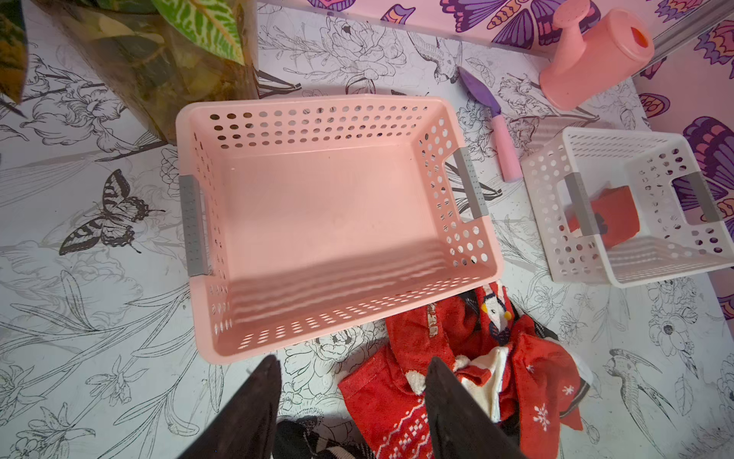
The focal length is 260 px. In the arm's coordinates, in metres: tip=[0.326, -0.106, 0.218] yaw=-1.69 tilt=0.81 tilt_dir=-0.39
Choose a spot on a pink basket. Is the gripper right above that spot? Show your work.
Pink basket: at (330, 240)
Spot straight below the gripper: (313, 338)
Gap right in the picture ≈ 0.025 m
Gap up in the picture ≈ 0.098 m
Picture right, in the arm's axes = (cos(yaw), sin(yaw)) = (cos(-1.69), sin(-1.69)) = (-0.119, -0.993)
Picture up, in the arm's axes = (-sin(yaw), cos(yaw)) = (0.993, -0.119)
Move = gap right × picture right + gap up × picture up = 0.025 × (-0.119, -0.993) + 0.098 × (0.993, -0.119) = (0.094, -0.036) m
Target = tip + move = (0.326, -0.106) + (0.094, -0.036) = (0.420, -0.142) m
Length of the move = √(0.094² + (-0.036)²) = 0.101 m
Lined up (within 0.02 m)? 0.101 ≥ 0.02, so no
